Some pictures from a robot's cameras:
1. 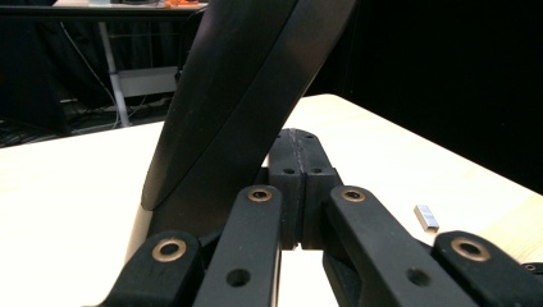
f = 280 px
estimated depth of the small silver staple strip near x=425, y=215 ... 12 inches
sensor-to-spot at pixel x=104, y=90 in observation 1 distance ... 72 inches
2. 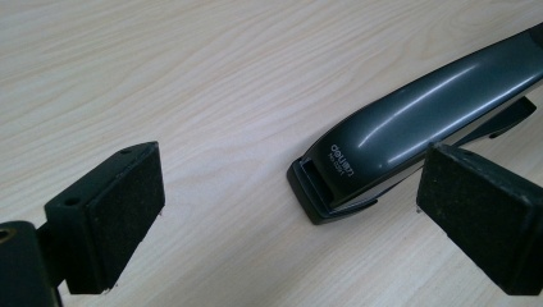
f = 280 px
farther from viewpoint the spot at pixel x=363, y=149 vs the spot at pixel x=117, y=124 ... the spot at pixel x=117, y=124
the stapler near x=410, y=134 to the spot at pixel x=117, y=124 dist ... 8 inches
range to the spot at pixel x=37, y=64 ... 9 inches
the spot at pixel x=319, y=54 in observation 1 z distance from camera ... 3 inches
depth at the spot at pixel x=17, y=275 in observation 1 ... 9 inches
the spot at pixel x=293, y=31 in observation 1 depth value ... 3 inches
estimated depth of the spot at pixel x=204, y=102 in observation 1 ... 3 inches
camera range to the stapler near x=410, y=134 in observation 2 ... 6 inches
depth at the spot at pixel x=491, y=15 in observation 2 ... 13 inches
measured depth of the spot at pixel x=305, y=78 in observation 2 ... 10 inches
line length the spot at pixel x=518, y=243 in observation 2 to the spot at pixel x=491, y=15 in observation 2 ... 15 inches
